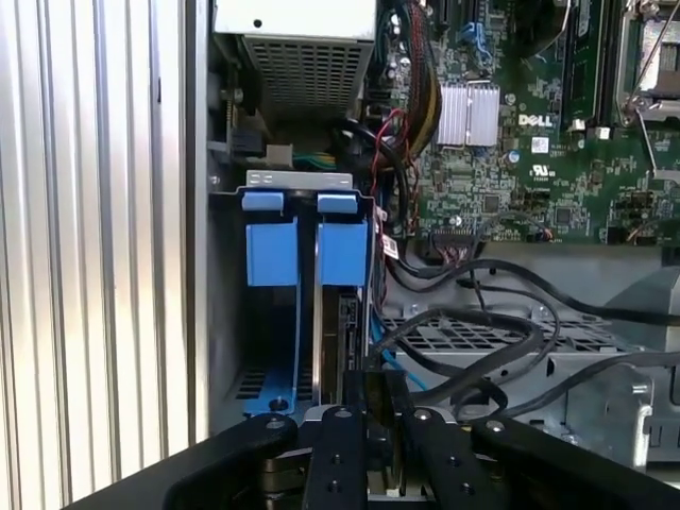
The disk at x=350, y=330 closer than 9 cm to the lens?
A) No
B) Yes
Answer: A) No
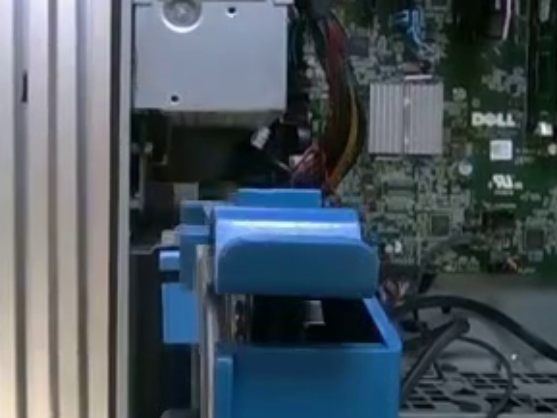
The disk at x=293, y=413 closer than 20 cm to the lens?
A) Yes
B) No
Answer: A) Yes
